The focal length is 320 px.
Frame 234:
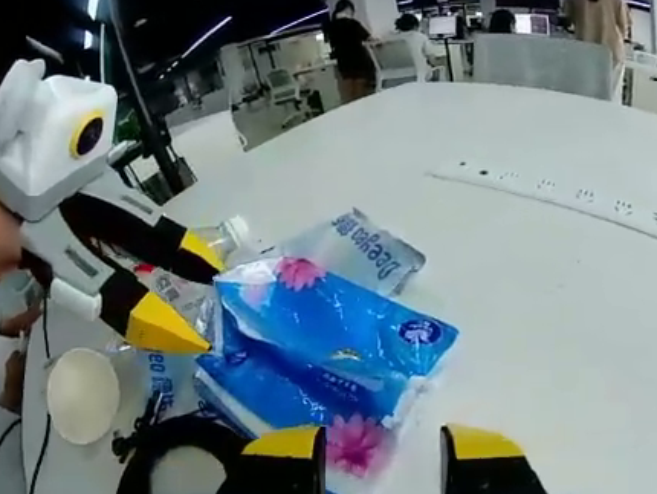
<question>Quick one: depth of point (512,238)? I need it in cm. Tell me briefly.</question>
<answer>Point (512,238) has a depth from the camera of 22.0 centimeters.</answer>
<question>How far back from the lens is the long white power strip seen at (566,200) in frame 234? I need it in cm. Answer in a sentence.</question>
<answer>The camera depth at the long white power strip seen at (566,200) in frame 234 is 23.7 centimeters.</answer>
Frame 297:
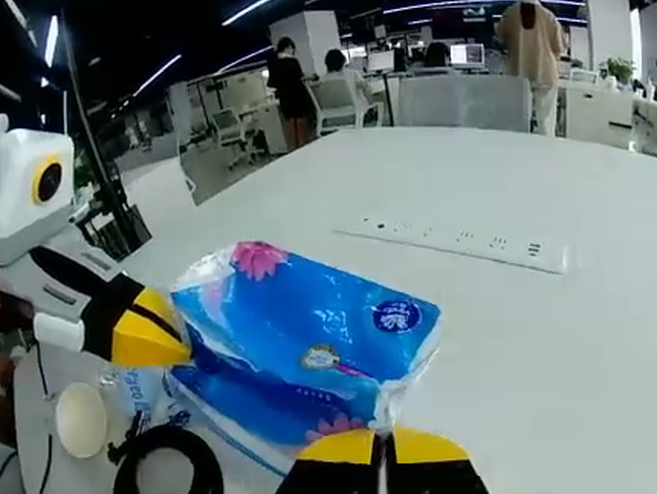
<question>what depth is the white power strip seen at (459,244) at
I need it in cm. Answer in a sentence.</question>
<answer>The white power strip seen at (459,244) has a depth from the camera of 34.9 centimeters.</answer>
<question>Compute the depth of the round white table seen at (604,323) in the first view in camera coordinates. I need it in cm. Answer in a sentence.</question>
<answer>Along the camera's viewing axis, the round white table seen at (604,323) in the first view is 13.5 centimeters out.</answer>
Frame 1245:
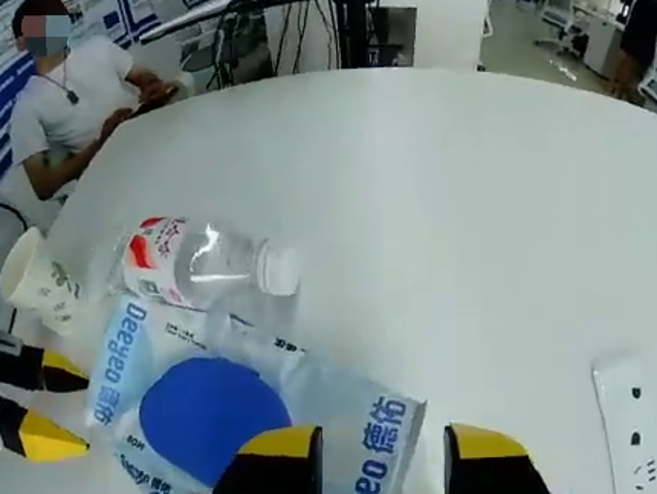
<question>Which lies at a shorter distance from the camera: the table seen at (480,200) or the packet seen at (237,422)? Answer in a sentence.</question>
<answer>From the camera's viewpoint, the closer of the table seen at (480,200) and the packet seen at (237,422) is the packet.</answer>
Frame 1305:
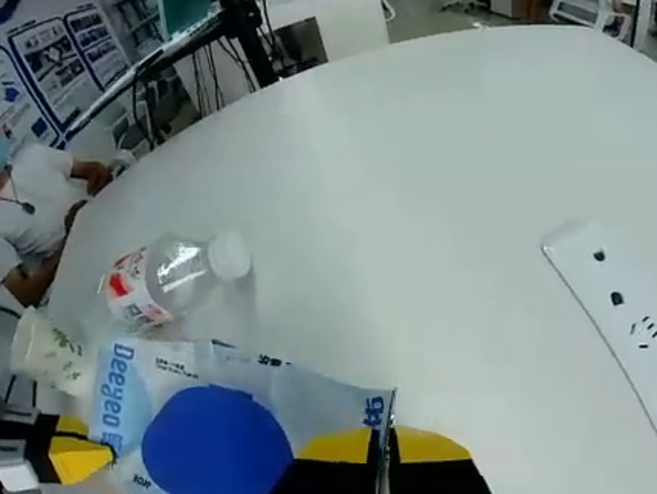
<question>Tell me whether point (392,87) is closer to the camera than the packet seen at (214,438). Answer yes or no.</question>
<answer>No</answer>
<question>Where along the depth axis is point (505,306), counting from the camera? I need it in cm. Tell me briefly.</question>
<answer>From the lens, point (505,306) is about 16.5 centimeters away.</answer>
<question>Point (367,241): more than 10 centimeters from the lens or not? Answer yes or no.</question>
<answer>Yes</answer>
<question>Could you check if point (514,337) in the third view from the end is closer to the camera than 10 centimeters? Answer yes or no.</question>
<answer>No</answer>
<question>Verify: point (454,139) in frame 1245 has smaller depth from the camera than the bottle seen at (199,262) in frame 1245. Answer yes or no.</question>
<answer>No</answer>
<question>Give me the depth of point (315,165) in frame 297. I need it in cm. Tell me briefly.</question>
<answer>The depth of point (315,165) in frame 297 is 75.1 centimeters.</answer>
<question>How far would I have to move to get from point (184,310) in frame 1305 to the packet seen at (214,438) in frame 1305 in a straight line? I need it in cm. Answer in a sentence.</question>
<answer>The distance of point (184,310) in frame 1305 from the packet seen at (214,438) in frame 1305 is about 10.4 centimeters.</answer>
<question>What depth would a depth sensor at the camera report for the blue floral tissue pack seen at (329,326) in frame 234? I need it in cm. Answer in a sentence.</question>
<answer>In camera coordinates, the blue floral tissue pack seen at (329,326) in frame 234 has a depth of 17.0 centimeters.</answer>
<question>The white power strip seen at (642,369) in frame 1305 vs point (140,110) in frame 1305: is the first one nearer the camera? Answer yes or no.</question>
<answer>Yes</answer>
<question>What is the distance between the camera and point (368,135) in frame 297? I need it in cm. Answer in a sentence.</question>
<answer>Point (368,135) in frame 297 lies at roughly 93.0 centimeters from the camera.</answer>
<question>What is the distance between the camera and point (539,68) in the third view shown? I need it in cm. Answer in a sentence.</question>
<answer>Point (539,68) in the third view shown is at a depth of 231.1 centimeters.</answer>
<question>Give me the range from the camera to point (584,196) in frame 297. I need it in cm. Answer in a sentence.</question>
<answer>The camera sees point (584,196) in frame 297 at a depth of 37.7 centimeters.</answer>
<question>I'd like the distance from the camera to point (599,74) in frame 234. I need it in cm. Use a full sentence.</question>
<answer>The distance from the camera to point (599,74) in frame 234 comes out to 56.2 centimeters.</answer>
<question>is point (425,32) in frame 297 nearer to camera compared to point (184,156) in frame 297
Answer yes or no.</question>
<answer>Yes</answer>
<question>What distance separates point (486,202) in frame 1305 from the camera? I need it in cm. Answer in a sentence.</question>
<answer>The camera is separated from point (486,202) in frame 1305 by 21.4 centimeters.</answer>
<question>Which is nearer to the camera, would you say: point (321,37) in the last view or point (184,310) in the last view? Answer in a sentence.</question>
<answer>Between point (321,37) in the last view and point (184,310) in the last view, the one more in the foreground is point (184,310) in the last view.</answer>
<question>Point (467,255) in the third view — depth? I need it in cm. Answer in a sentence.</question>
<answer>Point (467,255) in the third view sits 21.1 centimeters from the camera.</answer>
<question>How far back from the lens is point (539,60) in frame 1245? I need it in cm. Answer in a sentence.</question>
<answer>The estimated depth of point (539,60) in frame 1245 from the camera is 247.4 centimeters.</answer>
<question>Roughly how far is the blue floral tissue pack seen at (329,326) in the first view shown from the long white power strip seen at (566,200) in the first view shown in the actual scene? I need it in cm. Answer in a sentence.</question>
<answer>Measured point to point, the blue floral tissue pack seen at (329,326) in the first view shown and the long white power strip seen at (566,200) in the first view shown are 24.4 centimeters apart.</answer>
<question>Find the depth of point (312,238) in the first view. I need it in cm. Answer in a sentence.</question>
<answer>Looking through the camera, point (312,238) in the first view is about 26.4 centimeters away.</answer>
